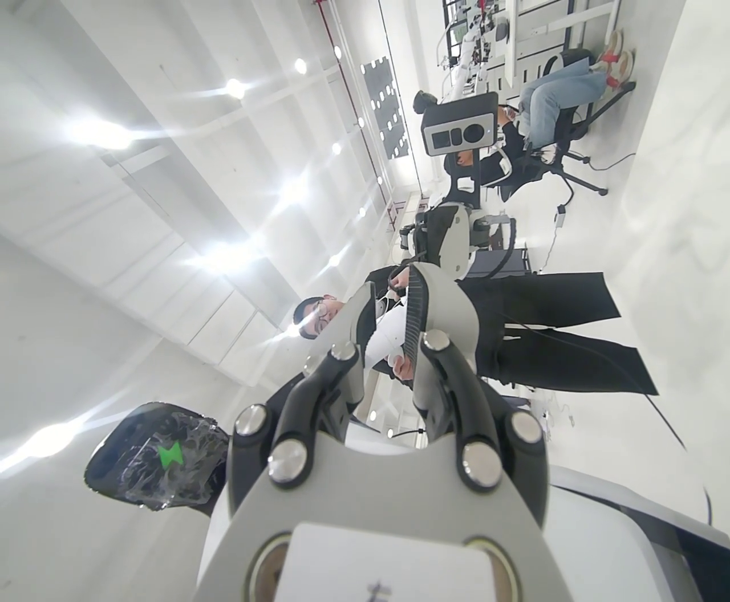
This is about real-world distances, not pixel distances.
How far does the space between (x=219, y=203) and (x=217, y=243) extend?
541 mm

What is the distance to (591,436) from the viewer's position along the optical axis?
2.163 metres

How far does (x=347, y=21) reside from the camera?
5066 millimetres

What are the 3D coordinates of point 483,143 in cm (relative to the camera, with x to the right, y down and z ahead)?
(8.9, -12.7, 23.3)

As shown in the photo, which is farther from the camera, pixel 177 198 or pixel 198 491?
pixel 177 198

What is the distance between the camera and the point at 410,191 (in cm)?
701.4

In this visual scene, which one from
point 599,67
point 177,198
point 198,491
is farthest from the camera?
point 177,198

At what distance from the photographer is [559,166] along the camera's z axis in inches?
75.13

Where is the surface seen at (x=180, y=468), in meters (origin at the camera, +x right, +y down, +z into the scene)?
(-0.380, 0.344, 0.468)

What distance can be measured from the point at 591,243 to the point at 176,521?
5536 millimetres

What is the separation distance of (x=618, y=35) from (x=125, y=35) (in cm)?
461.2

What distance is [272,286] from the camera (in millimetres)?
4230

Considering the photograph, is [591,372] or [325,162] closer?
[591,372]

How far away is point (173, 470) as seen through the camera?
46.3 centimetres

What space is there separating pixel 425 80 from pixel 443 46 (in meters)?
0.600

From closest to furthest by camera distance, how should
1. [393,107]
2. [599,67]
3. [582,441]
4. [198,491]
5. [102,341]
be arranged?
[198,491], [599,67], [582,441], [102,341], [393,107]

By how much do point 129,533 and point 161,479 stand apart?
413.4 centimetres

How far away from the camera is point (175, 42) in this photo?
311.0cm

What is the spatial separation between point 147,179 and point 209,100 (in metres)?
1.403

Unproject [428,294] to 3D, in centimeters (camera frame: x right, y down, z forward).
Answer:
(1.7, 0.5, 10.3)

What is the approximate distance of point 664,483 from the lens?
129.0cm

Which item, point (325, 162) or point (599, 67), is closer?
point (599, 67)

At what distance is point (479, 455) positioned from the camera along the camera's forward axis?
0.189 ft
